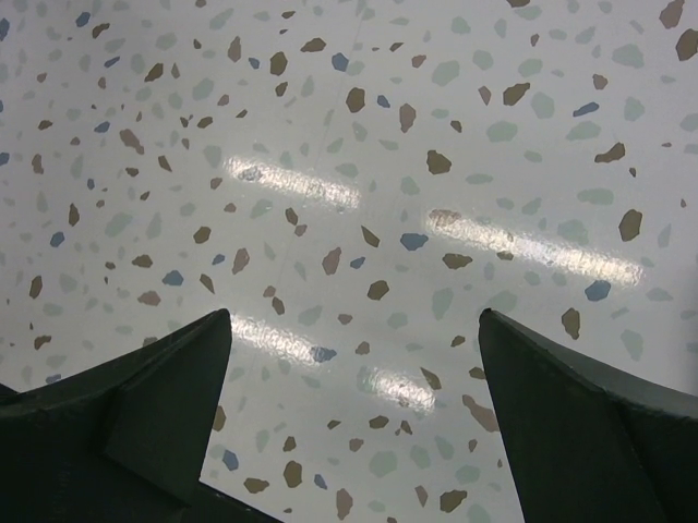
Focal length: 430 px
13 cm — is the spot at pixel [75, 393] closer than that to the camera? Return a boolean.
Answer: true
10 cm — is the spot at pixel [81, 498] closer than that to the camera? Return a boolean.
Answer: true
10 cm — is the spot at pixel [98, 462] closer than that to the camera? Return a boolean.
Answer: true
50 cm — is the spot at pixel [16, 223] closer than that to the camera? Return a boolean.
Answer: true
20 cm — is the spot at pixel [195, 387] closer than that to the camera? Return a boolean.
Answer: true
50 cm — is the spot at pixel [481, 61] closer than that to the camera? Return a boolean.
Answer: true
